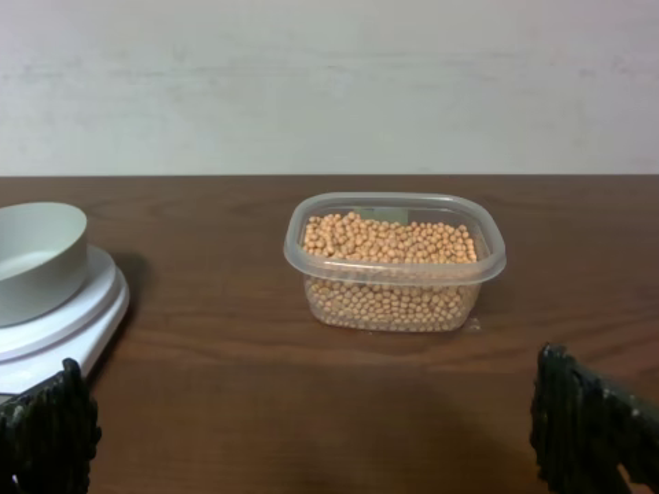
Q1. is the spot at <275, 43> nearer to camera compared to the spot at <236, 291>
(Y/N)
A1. N

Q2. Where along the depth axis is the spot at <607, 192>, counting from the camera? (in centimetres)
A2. 57.3cm

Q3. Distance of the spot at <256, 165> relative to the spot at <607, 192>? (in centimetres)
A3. 45.6cm

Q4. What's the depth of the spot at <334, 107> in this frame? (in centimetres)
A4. 58.5cm

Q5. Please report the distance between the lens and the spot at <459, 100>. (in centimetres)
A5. 58.0cm

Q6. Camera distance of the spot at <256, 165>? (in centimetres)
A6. 62.5cm

